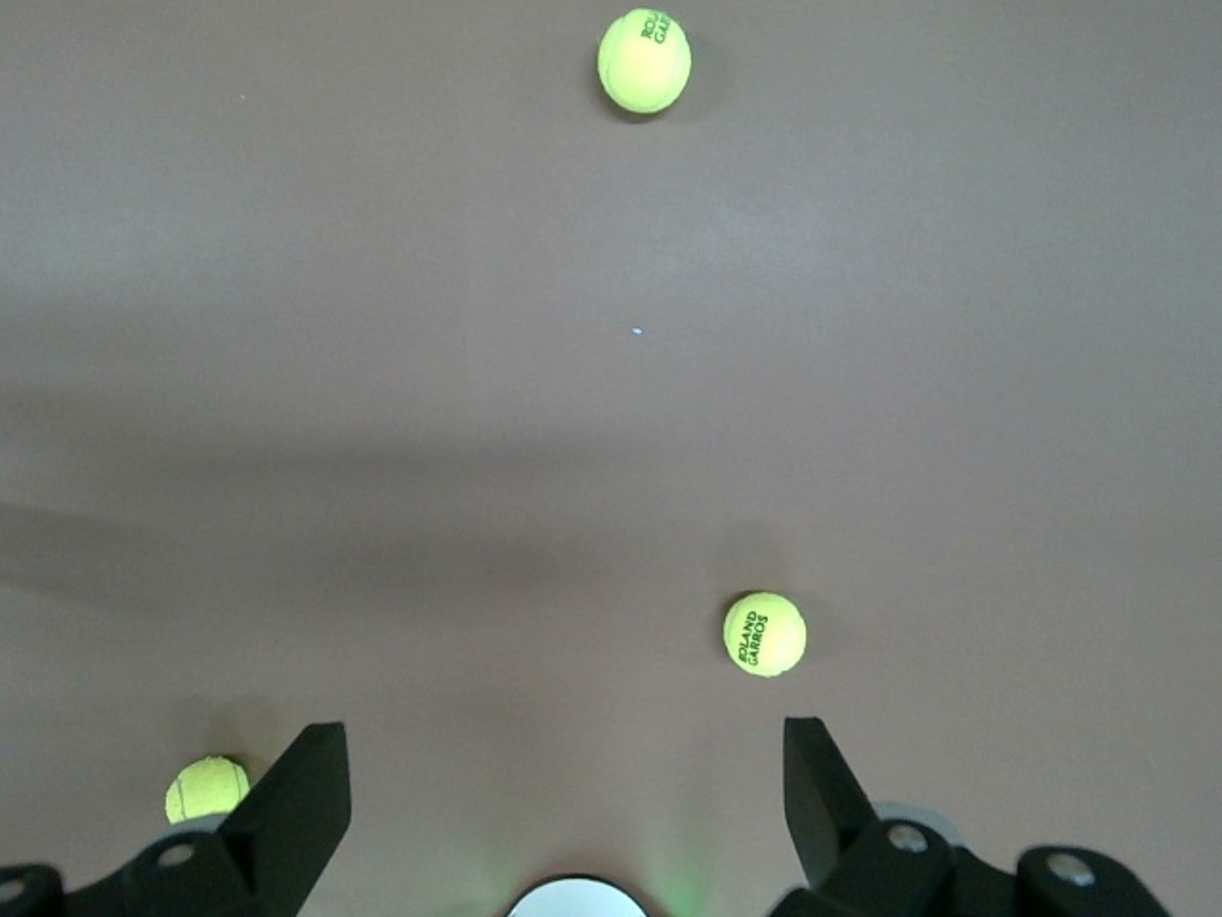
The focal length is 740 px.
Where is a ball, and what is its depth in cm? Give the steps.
Location: (642, 52)
Edge pixels: (598, 62), (690, 62)
Size in pixels = 690 - 598 = 92 px
Real size: about 6.7 cm
Depth = focal length * real size / size in pixels = 740 * 6.7 / 92 = 53.9 cm
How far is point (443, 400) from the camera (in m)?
0.628
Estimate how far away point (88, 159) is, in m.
0.596
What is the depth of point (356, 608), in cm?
66.5
